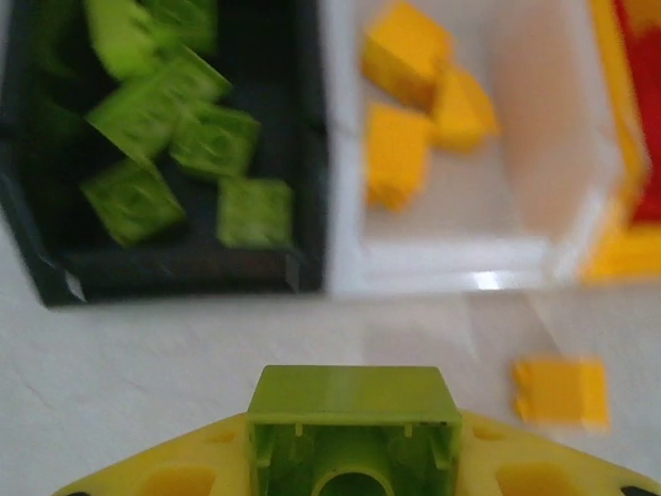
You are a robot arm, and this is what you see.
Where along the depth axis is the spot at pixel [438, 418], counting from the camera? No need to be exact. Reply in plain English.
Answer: It's 3in away.
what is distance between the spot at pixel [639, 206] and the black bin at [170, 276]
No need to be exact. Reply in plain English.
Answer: My estimate is 9in.
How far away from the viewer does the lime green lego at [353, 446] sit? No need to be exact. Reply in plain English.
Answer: The camera is 3in from the lime green lego at [353, 446].
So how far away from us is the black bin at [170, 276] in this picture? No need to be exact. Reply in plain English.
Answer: Depth: 8in.
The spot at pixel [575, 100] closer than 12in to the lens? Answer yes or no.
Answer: yes
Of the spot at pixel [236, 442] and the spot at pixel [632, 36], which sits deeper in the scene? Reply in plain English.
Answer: The spot at pixel [632, 36] lies farther out.
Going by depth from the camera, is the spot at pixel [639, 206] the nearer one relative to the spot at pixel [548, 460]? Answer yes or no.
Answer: no
